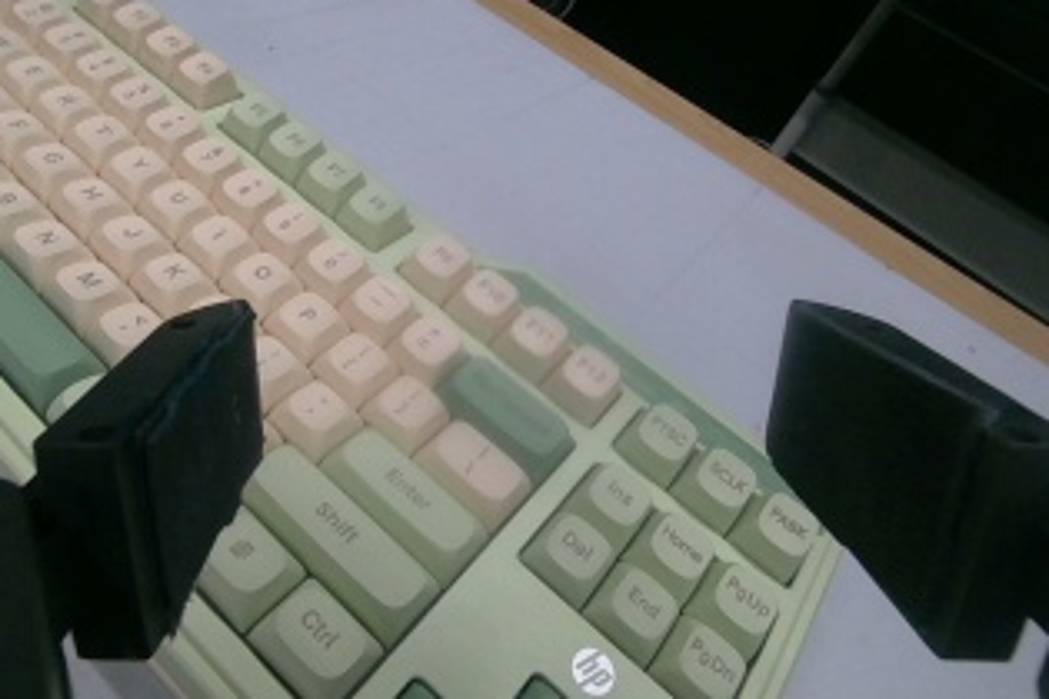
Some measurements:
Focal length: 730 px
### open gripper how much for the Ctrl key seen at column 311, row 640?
2.1 cm

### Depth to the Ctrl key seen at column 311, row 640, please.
14.4 cm

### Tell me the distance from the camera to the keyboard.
17.6 cm

